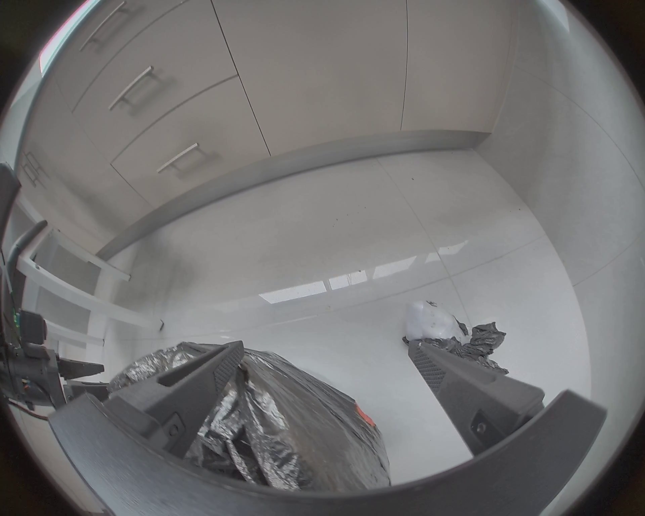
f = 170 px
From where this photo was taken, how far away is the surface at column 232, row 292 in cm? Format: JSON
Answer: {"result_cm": 37.9}
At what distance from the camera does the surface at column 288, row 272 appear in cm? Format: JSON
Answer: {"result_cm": 38.3}
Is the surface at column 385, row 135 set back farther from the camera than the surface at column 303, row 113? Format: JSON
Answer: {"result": true}
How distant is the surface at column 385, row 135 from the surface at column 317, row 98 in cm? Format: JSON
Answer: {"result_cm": 24.1}
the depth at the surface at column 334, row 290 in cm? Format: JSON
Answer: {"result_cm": 34.8}
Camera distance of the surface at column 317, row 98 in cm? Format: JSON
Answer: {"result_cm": 31.9}
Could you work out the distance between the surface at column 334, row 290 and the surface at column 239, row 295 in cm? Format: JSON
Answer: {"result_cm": 21.7}
